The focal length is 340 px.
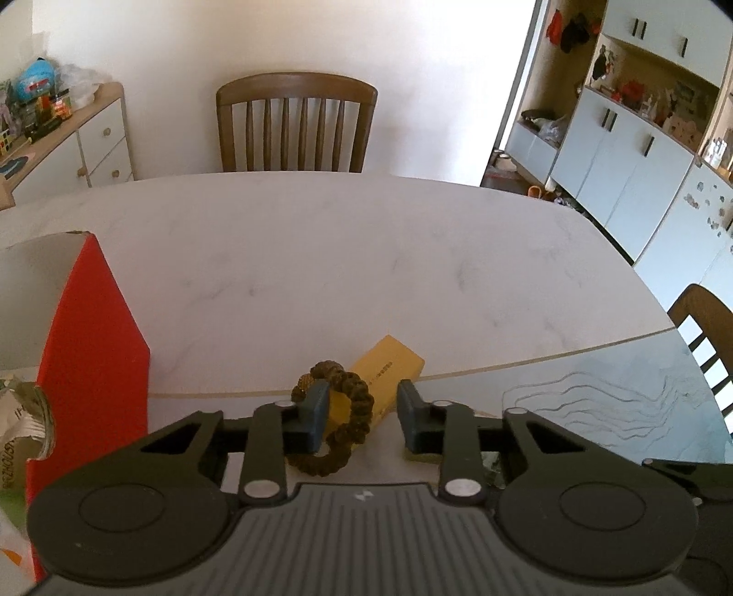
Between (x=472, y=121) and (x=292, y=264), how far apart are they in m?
0.951

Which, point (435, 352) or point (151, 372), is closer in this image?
point (151, 372)

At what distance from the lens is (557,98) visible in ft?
5.708

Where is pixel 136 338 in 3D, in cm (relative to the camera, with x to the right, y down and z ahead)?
(-12.8, 1.5, 16.4)

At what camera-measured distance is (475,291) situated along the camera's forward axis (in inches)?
10.39

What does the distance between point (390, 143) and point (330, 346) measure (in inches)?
34.93

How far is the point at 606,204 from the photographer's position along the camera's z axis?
1.486 metres

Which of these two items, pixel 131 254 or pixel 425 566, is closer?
pixel 425 566

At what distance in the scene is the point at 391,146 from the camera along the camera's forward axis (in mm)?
941

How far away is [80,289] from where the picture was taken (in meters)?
0.102

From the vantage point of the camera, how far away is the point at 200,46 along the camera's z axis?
57.3 centimetres

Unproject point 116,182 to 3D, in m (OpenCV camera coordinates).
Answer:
(-0.613, -0.317, 0.650)

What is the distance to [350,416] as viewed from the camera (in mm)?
148

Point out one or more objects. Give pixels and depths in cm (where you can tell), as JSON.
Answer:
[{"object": "yellow box", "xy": [390, 367], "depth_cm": 18.4}, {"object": "braided brown bracelet", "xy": [341, 427]}, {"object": "red box", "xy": [92, 344], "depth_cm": 10.9}]

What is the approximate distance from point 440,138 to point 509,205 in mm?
704

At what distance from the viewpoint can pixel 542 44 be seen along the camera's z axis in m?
1.538

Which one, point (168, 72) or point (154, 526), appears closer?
point (154, 526)

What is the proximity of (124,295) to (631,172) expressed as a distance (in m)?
1.995
